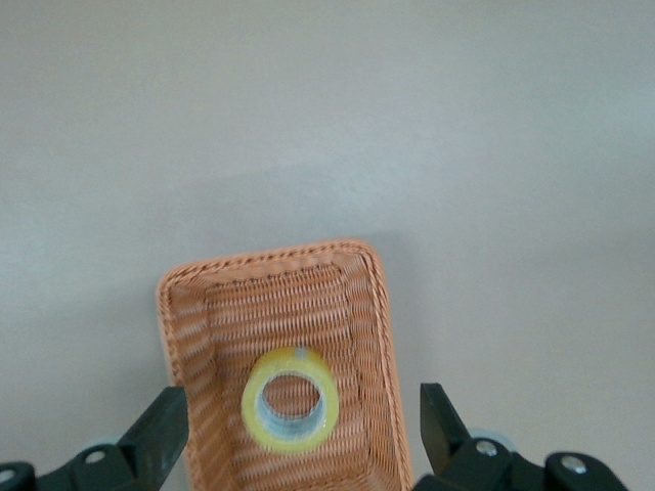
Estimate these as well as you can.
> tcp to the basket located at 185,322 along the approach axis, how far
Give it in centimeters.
Roughly 27.1 cm
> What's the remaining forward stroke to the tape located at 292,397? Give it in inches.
Roughly 11.9 in
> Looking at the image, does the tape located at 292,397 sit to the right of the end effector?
No
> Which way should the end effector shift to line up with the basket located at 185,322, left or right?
Left
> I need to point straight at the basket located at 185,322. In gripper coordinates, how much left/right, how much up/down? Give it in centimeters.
14.7 cm left, 5.6 cm down
